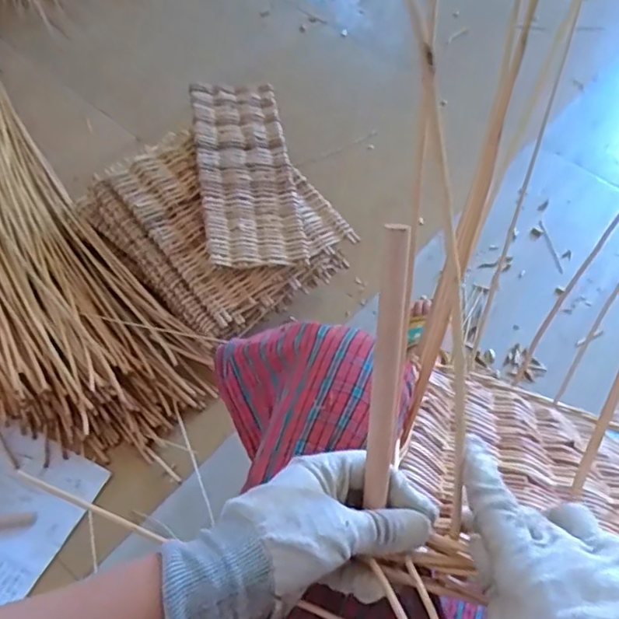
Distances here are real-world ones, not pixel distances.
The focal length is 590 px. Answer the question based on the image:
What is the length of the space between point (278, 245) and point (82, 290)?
0.32m

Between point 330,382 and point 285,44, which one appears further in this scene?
point 285,44

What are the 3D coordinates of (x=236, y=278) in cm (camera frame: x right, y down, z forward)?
(-10.8, -4.6, 86.9)

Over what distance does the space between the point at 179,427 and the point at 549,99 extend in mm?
1063

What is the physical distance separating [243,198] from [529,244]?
552 millimetres

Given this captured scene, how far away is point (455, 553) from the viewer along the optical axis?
1.220 ft

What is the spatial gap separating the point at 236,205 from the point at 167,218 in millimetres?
108

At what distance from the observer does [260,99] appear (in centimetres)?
103.7

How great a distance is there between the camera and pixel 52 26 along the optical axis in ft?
4.37

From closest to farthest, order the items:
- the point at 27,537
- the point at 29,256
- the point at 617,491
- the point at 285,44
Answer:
the point at 617,491 → the point at 27,537 → the point at 29,256 → the point at 285,44

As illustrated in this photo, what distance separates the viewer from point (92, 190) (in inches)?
38.46

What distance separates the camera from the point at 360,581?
35.9 cm

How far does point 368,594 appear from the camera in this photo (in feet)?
1.15

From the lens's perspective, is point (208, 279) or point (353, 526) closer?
point (353, 526)

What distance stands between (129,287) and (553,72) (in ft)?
3.48

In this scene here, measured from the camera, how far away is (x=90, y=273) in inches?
37.47

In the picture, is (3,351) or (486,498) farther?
(3,351)

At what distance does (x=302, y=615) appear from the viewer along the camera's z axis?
0.39 meters

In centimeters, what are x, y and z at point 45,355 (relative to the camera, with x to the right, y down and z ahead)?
(-38.0, 6.7, 85.4)

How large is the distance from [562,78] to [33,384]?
1261 millimetres

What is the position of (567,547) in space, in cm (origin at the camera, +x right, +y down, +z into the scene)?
(13.1, 12.1, 30.1)

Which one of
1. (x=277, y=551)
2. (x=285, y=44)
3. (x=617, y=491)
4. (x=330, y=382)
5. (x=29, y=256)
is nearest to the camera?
(x=277, y=551)

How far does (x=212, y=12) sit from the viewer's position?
1.43 meters
